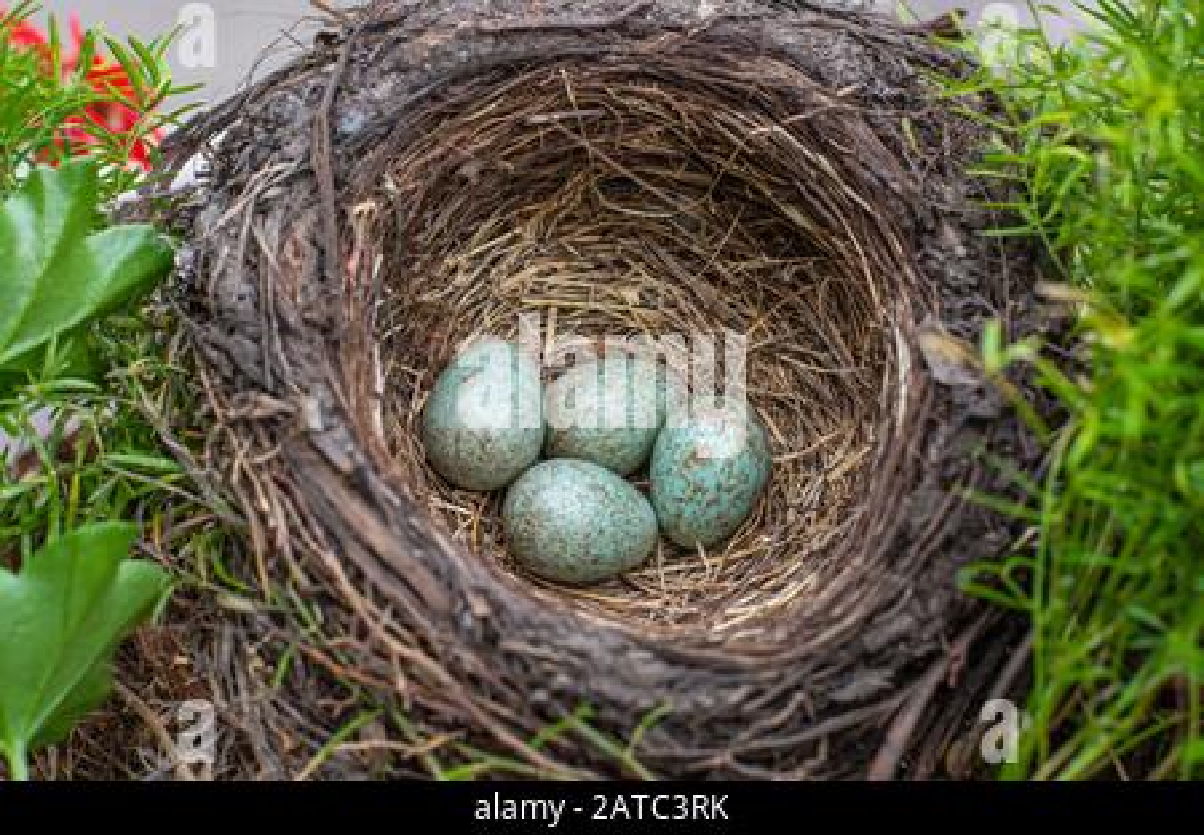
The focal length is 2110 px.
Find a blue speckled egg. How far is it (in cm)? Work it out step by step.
Pixel: (576, 523)
Edge pixels: (504, 507), (654, 539)
Size in pixels = sqrt((654 - 504)^2 + (539 - 507)^2) = 153 px
Physical size: about 2.8 cm
Depth = focal length * physical size / size in pixels = 2110 * 2.8 / 153 = 38.6 cm
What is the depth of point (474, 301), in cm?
40.8
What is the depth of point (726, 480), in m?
0.390
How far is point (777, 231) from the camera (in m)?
0.405
